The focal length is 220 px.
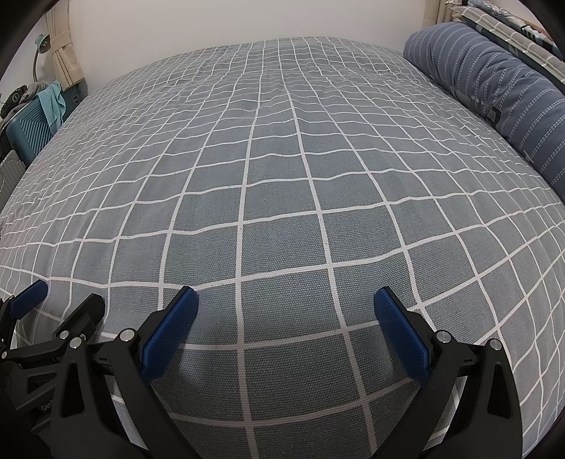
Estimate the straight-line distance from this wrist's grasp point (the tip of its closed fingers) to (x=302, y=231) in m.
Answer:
0.040

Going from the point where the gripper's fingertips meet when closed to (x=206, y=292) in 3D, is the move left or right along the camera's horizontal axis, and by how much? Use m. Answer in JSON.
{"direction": "left", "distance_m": 0.044}

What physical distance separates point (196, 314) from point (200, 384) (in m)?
0.037

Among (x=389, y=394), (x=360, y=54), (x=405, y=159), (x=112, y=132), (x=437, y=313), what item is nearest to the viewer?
(x=389, y=394)

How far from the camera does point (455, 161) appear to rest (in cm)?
19.9

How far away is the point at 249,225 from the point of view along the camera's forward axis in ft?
0.456

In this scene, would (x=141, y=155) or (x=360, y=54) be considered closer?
(x=141, y=155)

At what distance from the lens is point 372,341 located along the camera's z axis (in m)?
0.093

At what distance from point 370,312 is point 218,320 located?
0.258 ft

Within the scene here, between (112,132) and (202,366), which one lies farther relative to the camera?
(112,132)

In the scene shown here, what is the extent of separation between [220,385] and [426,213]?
173 millimetres

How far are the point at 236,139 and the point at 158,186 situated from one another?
0.311ft

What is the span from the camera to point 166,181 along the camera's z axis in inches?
6.81

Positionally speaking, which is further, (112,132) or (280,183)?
(112,132)

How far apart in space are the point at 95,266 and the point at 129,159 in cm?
15.3

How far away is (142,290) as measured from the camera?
0.111m

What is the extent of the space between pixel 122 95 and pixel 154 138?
562mm

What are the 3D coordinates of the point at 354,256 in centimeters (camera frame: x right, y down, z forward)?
(4.1, 1.4, 12.3)

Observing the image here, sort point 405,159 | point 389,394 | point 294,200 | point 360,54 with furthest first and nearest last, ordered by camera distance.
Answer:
1. point 360,54
2. point 405,159
3. point 294,200
4. point 389,394

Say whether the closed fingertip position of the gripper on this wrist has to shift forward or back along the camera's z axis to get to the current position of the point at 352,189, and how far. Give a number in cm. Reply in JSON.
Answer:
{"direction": "forward", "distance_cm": 2.8}

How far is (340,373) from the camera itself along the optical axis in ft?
0.280

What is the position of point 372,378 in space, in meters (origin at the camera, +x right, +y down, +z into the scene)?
(0.042, 0.069, 0.082)

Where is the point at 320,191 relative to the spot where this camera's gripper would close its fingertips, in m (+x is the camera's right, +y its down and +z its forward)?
(0.025, -0.067, 0.028)

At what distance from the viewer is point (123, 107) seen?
0.414m

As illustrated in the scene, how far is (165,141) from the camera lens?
22.6 cm

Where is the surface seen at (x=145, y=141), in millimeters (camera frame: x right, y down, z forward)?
(-189, -126, 237)

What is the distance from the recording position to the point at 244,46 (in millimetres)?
593
